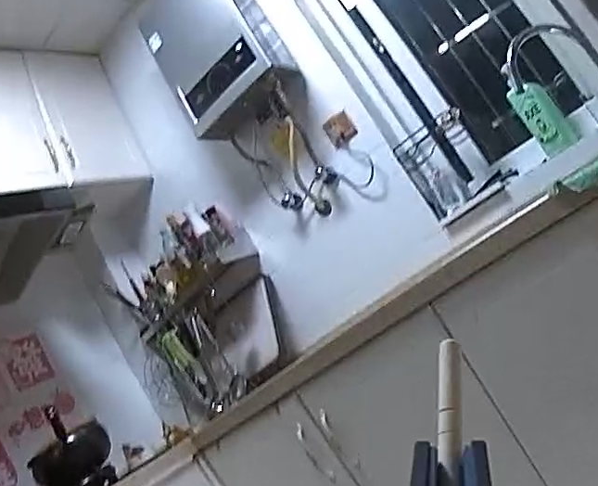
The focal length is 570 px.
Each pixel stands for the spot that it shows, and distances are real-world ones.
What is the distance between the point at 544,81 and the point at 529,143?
0.630 feet

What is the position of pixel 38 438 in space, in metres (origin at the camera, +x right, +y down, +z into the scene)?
(-0.866, 0.567, 1.617)

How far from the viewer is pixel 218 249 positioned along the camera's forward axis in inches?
70.18

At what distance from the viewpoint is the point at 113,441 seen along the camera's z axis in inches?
71.04

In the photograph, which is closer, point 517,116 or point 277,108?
point 517,116

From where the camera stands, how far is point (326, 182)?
1.72 metres

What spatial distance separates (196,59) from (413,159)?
0.75 m

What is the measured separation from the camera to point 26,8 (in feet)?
5.78

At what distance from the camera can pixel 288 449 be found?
1.22 meters

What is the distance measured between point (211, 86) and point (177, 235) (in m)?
0.52

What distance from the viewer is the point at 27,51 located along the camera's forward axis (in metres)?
1.93

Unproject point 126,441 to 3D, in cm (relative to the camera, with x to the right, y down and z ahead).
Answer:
(-62.6, 65.0, 183.6)

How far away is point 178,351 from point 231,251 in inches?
14.86

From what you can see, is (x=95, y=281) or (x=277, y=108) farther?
(x=95, y=281)

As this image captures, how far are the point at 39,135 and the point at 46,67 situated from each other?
366 mm

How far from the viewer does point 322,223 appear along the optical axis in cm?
173.9

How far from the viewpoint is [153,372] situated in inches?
77.63

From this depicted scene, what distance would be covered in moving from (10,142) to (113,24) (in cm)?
73.0

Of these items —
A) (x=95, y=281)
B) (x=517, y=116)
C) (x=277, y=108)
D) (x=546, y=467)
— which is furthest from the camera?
(x=95, y=281)

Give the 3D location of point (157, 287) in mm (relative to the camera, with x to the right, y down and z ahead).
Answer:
(-498, 139, 1947)

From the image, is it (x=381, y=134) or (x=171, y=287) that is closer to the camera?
(x=381, y=134)

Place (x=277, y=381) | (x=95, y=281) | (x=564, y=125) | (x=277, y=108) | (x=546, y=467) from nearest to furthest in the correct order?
(x=546, y=467)
(x=277, y=381)
(x=564, y=125)
(x=277, y=108)
(x=95, y=281)

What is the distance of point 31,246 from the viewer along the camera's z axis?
5.347 ft
